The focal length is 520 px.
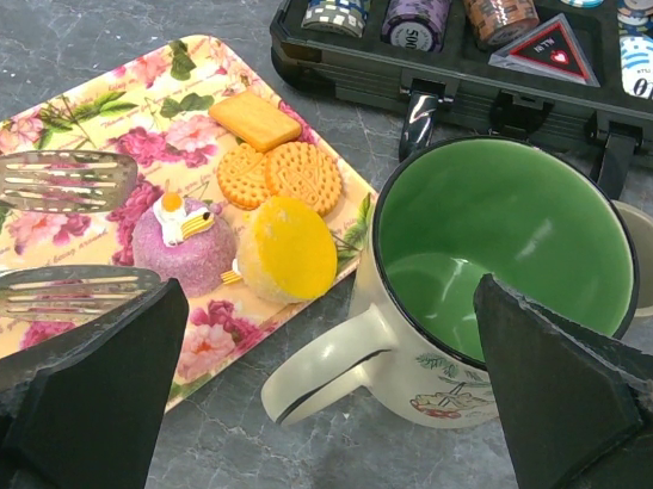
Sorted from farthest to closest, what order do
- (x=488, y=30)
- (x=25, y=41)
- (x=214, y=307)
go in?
1. (x=25, y=41)
2. (x=488, y=30)
3. (x=214, y=307)

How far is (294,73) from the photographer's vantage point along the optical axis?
1.114 feet

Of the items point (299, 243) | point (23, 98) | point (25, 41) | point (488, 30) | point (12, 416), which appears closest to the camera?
point (12, 416)

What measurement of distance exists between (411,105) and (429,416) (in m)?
0.183

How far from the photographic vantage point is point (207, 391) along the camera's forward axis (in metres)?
0.266

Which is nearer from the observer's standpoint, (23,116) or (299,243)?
(299,243)

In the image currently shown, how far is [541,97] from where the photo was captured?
0.305 metres

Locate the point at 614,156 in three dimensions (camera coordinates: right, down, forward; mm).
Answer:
(173, -53, 304)

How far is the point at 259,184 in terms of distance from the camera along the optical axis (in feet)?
1.004

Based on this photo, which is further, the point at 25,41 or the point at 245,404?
the point at 25,41

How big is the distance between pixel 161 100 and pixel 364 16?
148 millimetres

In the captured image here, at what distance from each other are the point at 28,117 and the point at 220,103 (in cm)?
12.0

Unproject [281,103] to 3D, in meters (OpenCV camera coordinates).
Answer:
(-0.030, -0.093, 0.337)

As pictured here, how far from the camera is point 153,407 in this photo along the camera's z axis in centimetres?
12.4

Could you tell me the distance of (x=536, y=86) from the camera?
30.8 cm

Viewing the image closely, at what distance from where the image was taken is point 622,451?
2.92 inches

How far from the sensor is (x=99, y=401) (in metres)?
0.096

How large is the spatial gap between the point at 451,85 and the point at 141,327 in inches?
10.06

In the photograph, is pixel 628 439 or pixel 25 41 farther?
pixel 25 41

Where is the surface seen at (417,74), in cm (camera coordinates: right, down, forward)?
(5.6, -10.5, 31.4)

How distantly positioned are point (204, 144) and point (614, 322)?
0.835 ft

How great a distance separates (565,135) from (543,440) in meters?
0.270

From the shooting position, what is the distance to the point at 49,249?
11.53 inches
